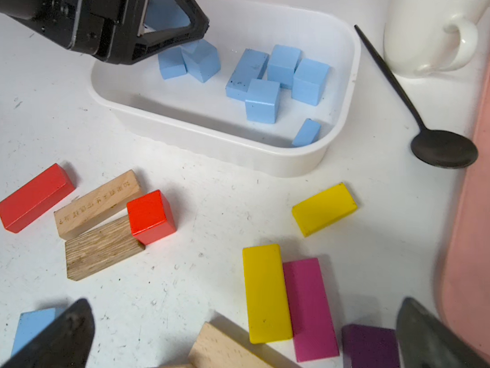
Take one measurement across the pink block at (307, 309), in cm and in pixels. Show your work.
Actual size ~ 2.8 cm
Opposite edges: (290, 312), (328, 306)
Apparent size = sqrt((328 - 290)**2 + (312 - 306)**2) = 38 px
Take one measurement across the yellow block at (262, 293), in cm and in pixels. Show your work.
Actual size ~ 2.8 cm
Opposite edges: (246, 296), (285, 291)
Apparent size = sqrt((285 - 246)**2 + (296 - 291)**2) = 39 px
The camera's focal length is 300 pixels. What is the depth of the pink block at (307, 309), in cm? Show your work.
Distance from the camera = focal length * actual size / apparent size = 300 * 2.8 / 38 = 22.1 cm
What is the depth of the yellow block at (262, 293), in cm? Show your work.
Distance from the camera = focal length * actual size / apparent size = 300 * 2.8 / 39 = 21.5 cm
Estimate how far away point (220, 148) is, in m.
0.26
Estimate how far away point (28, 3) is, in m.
0.15
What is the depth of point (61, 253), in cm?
26.6
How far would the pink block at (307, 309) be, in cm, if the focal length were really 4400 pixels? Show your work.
Distance from the camera = focal length * actual size / apparent size = 4400 * 2.8 / 38 = 324.2 cm
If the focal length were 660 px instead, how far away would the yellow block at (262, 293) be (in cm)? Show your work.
Distance from the camera = focal length * actual size / apparent size = 660 * 2.8 / 39 = 47.4 cm
